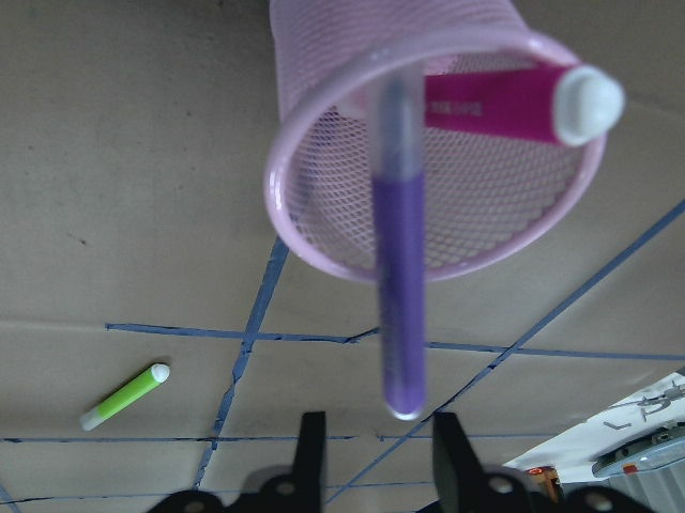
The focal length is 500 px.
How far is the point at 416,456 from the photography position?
705 mm

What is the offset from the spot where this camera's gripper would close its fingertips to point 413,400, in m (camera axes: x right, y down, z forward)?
(0.010, -0.010, 0.005)

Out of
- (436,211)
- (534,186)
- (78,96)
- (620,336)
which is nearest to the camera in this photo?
(534,186)

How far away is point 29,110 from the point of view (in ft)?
0.680

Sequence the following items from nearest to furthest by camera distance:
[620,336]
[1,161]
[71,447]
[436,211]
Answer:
1. [436,211]
2. [1,161]
3. [620,336]
4. [71,447]

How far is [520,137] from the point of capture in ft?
0.374

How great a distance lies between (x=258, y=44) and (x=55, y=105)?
90mm

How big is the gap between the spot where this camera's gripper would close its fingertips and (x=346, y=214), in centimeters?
7.6

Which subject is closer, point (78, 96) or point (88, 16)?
point (88, 16)

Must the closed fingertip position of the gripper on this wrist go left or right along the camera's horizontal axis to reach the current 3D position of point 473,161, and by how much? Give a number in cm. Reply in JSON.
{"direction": "right", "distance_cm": 3.2}

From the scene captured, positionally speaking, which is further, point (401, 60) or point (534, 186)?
point (534, 186)

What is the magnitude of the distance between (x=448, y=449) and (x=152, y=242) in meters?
0.208

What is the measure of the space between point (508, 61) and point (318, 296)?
0.251m

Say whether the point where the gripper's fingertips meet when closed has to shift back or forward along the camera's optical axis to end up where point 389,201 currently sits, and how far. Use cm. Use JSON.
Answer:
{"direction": "back", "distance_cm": 3.3}

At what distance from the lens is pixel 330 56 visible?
117 mm

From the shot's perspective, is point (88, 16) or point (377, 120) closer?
point (377, 120)

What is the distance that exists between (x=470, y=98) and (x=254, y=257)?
0.204 m

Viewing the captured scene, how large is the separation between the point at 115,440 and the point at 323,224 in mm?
478

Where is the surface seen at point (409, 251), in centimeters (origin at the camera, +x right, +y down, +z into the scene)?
(1.7, -0.1, 13.8)

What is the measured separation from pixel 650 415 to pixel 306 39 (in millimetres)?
1040

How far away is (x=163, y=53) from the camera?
0.194 metres

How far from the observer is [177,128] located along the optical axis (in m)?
0.223

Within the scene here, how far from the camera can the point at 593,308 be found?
16.01 inches

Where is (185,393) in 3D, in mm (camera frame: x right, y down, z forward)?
(-146, 125, 449)

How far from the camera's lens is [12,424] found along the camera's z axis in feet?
1.509

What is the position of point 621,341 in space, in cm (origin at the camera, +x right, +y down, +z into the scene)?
(25.8, 8.0, 46.4)

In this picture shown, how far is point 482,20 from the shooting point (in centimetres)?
10.1
